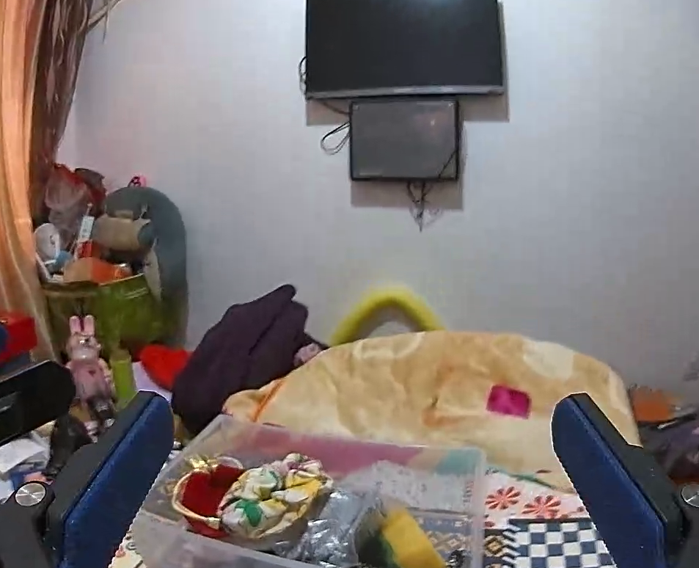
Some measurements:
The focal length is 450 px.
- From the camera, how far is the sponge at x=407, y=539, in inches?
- 10.8 inches from the camera.
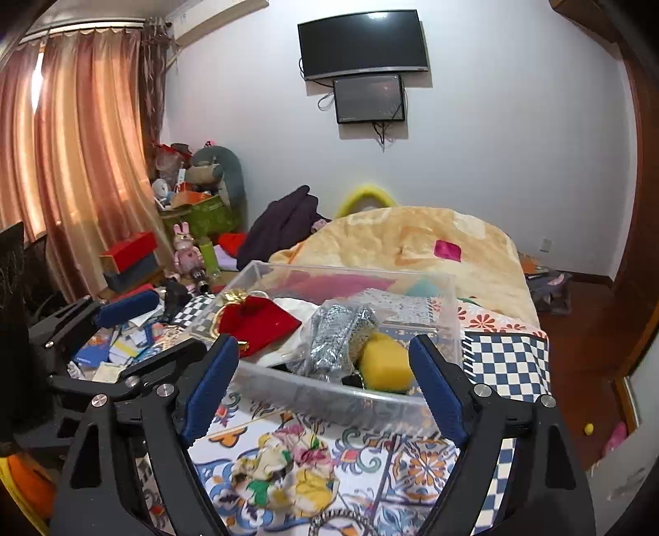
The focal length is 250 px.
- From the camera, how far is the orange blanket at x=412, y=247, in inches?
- 28.1 inches from the camera.
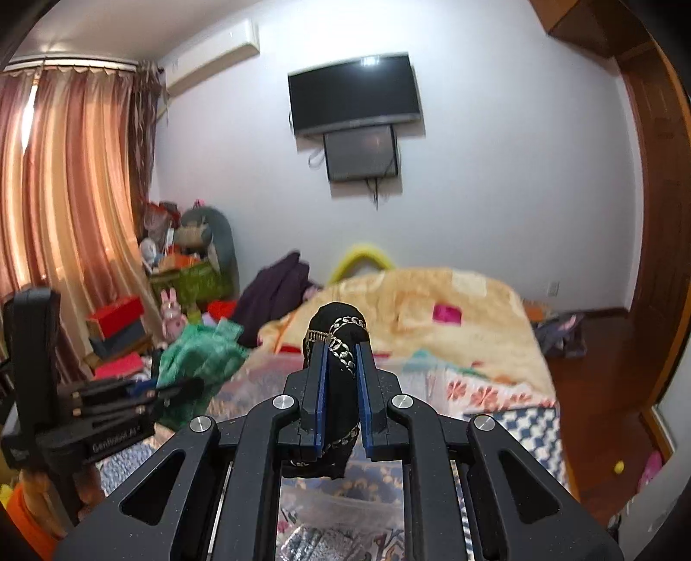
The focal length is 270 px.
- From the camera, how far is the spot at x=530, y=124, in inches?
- 41.0 inches from the camera.
